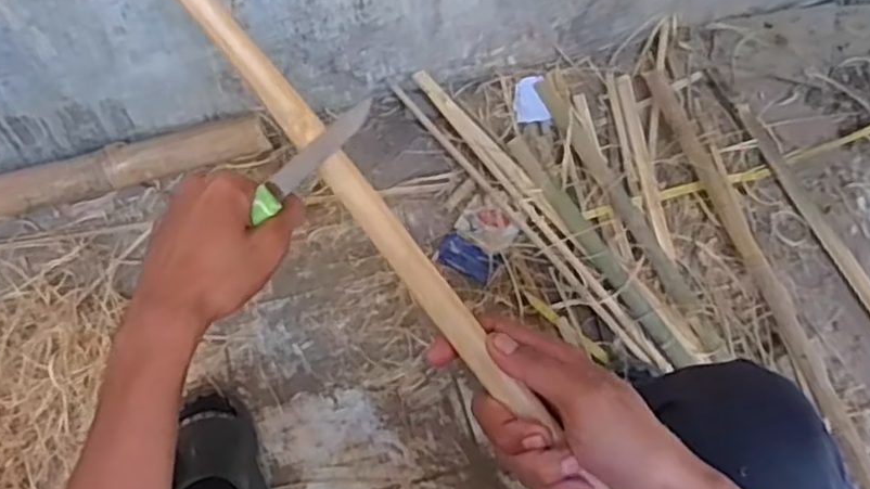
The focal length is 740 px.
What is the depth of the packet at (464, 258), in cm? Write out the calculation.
Edges: (438, 244), (492, 272)
Real size ≈ 9.0 cm
Size in the image = sqrt((492 - 438)^2 + (272 - 244)^2) = 61 px
Depth = focal length * real size / size in the image = 740 * 9.0 / 61 = 109.2 cm
